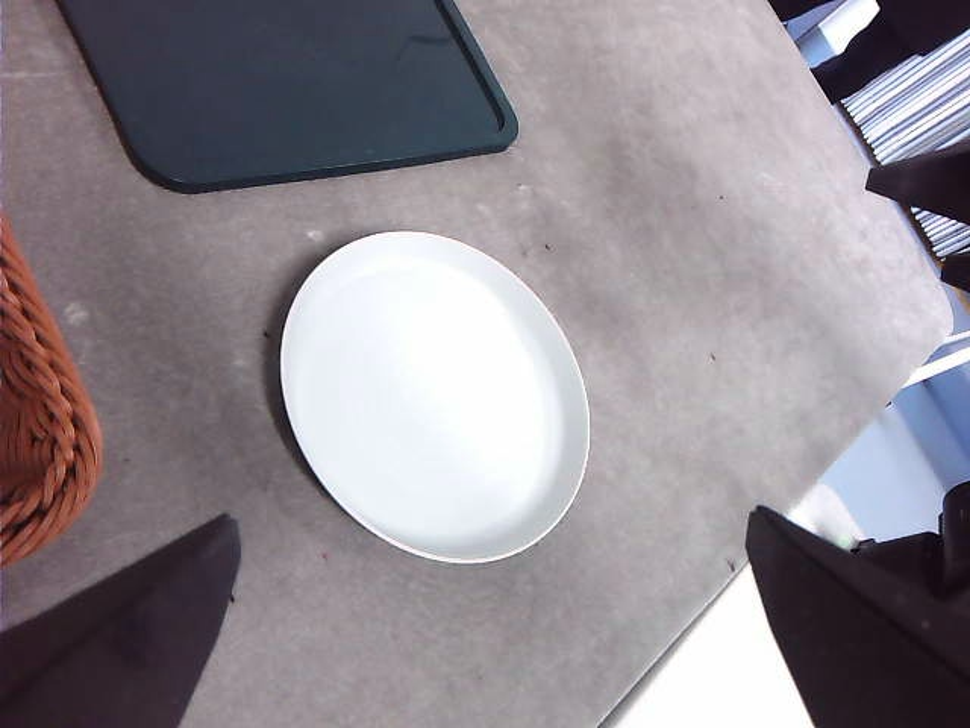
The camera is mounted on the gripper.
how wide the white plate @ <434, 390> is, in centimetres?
18.6 centimetres
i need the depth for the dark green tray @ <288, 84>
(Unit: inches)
15.9 inches
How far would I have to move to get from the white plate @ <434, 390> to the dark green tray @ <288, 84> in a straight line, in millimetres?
200 millimetres
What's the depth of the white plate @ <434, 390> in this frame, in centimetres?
37.9 centimetres
